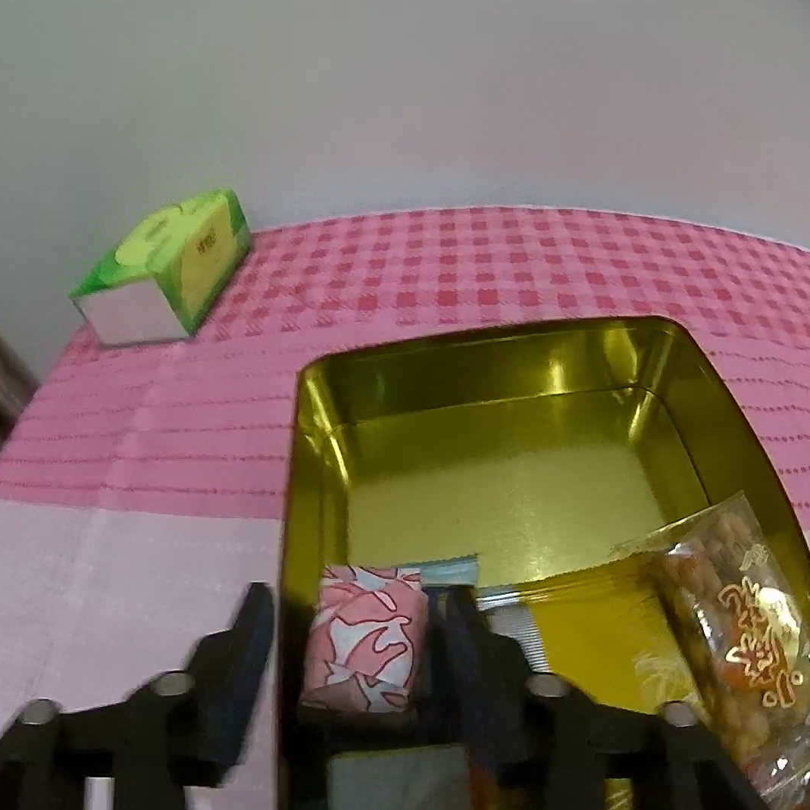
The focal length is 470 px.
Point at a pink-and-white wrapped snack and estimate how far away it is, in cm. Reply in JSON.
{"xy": [362, 646], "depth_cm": 12.1}
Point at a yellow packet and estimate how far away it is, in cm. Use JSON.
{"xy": [590, 628], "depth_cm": 10.9}
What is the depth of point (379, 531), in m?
0.194
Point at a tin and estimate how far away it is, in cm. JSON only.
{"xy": [695, 384], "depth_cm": 15.9}
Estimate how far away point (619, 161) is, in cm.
27.1
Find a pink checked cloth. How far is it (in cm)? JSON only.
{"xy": [506, 263], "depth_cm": 28.6}
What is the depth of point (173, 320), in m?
0.297
